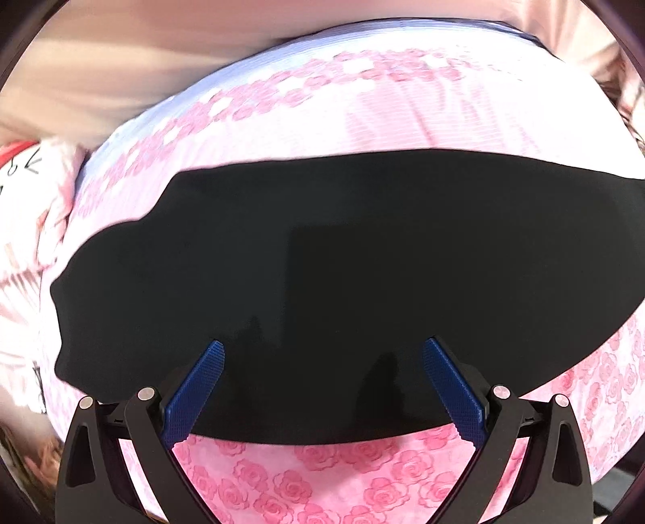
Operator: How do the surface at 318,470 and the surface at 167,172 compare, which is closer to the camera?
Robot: surface at 318,470
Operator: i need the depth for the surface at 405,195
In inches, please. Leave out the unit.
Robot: 6.8
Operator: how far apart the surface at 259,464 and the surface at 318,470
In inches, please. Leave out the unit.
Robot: 1.9
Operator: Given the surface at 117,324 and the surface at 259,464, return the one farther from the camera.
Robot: surface at 117,324
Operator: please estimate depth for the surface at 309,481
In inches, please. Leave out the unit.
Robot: 5.3
